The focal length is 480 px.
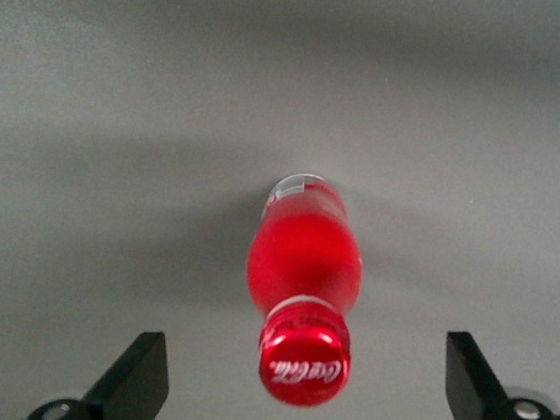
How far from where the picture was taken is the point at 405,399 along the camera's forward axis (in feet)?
1.13

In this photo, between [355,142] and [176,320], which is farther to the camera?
[176,320]

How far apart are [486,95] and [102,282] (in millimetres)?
281

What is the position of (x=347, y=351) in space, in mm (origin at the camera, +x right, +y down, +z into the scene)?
(20, 40, 137)

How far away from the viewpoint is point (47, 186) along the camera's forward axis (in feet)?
1.04

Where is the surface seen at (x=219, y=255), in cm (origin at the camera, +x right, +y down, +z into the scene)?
(-3.9, 3.0, 32.3)

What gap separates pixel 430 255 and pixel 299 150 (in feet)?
0.38

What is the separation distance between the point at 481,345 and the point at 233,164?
217 mm

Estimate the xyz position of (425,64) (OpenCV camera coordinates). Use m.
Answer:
(0.092, -0.093, 0.289)

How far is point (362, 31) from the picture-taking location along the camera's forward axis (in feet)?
0.94

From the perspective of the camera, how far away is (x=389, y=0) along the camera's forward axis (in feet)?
0.92

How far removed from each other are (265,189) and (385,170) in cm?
8.0

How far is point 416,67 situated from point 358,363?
20.8cm

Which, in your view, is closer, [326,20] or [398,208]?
[326,20]

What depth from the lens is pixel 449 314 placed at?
32.8 cm

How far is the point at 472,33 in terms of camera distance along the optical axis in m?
0.28

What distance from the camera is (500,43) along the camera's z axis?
284 millimetres

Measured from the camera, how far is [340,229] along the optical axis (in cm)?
19.3

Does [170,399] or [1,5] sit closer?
[1,5]

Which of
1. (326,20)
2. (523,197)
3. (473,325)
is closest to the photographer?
(326,20)

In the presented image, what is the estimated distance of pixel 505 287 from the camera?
0.32 m

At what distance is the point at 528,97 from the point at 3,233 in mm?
352

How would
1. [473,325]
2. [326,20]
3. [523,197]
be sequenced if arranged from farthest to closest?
[473,325] → [523,197] → [326,20]
